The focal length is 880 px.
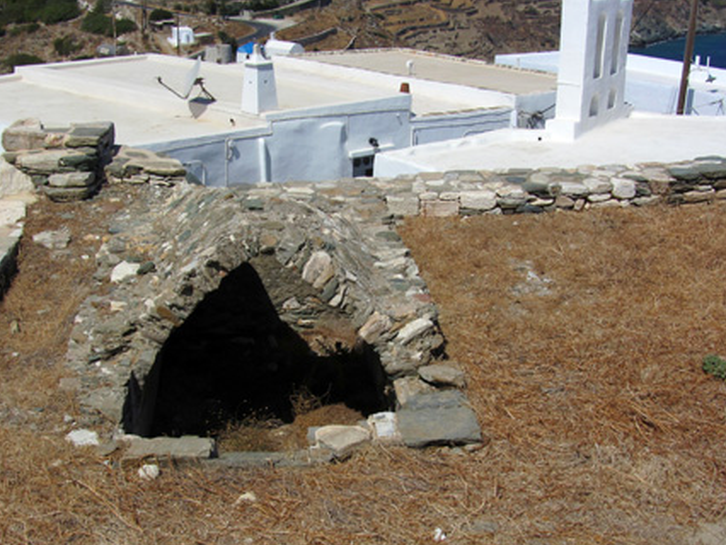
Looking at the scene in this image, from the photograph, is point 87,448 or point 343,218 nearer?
point 87,448

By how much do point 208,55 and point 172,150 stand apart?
10.4 meters

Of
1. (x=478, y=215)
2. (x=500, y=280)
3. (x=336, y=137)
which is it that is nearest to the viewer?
(x=500, y=280)

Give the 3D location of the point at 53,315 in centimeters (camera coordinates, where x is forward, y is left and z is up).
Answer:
(704, 249, -35)

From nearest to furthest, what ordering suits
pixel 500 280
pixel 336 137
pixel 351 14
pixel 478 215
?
pixel 500 280, pixel 478 215, pixel 336 137, pixel 351 14

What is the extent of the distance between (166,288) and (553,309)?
3185 millimetres

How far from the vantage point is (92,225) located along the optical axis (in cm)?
861

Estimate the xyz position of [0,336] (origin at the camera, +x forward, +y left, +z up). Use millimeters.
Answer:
(6698, 2778, -490)

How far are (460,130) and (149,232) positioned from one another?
489 inches

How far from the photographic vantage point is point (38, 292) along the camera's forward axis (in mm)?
7470

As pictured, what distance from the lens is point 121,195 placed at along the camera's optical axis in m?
9.23

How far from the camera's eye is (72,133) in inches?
369

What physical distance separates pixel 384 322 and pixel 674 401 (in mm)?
1987

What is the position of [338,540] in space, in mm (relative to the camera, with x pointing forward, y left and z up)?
(4449, 126, -1363)

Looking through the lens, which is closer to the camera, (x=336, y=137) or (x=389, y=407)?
(x=389, y=407)

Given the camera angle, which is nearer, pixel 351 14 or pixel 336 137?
pixel 336 137

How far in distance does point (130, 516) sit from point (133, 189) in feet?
17.6

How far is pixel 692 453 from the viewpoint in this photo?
17.5 feet

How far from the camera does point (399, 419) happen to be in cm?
553

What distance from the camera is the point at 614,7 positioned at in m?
15.2

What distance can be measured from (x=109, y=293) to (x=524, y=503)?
12.2 feet

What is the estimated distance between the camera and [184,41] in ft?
139

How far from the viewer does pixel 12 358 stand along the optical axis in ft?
20.9
